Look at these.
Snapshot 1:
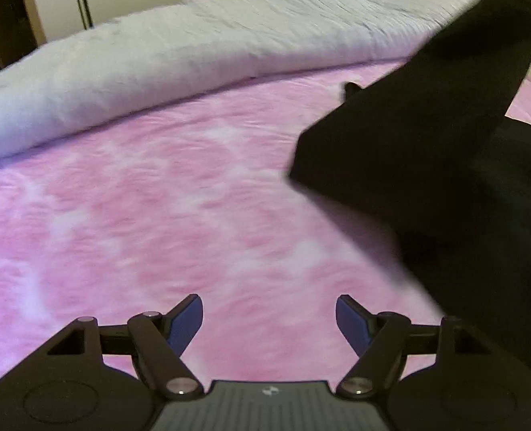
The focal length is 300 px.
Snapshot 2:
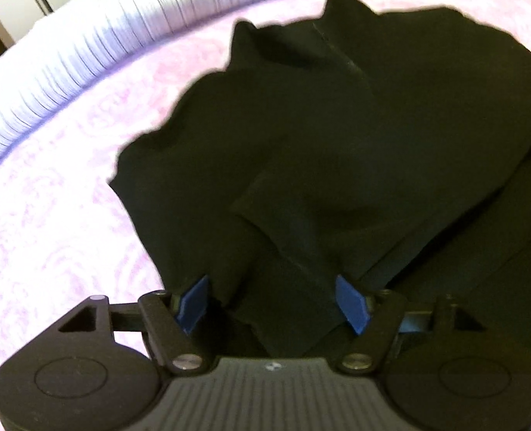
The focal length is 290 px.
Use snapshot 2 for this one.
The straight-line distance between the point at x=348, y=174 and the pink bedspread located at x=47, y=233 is 29.5cm.
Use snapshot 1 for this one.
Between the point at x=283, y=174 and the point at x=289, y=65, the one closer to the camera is the point at x=283, y=174.
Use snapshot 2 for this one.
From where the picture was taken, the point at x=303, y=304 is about 16.0cm away.
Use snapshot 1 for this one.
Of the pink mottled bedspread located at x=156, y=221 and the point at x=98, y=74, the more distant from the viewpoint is the point at x=98, y=74.
